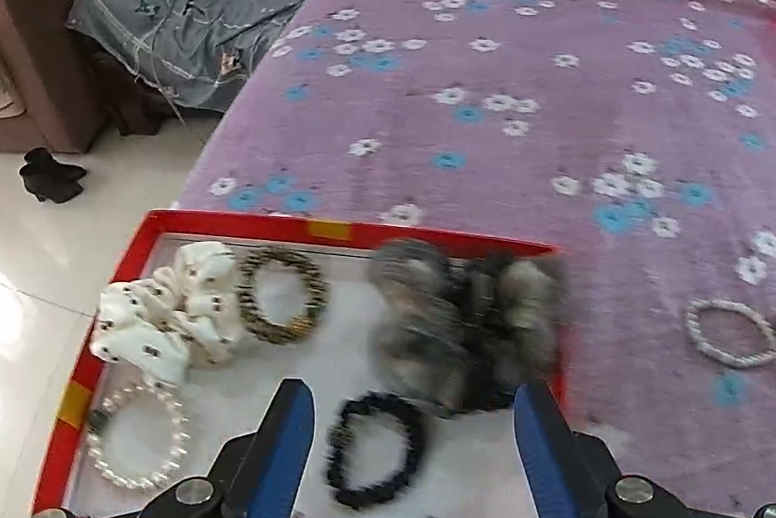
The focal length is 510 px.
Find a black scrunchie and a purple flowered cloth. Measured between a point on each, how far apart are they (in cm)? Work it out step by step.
Black scrunchie: at (375, 403), depth ≈ 25.4 cm
Purple flowered cloth: at (638, 122), depth ≈ 39.1 cm
Offset in the image plane ≈ 28.0 cm
Depth offset = 39.1 - 25.4 = 13.7 cm
Total distance = √(offset in the image plane² + depth offset²) = √(28.0² + 13.7²) = 31.2 cm
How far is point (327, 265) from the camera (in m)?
0.31
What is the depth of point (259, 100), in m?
0.42
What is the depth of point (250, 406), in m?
0.26
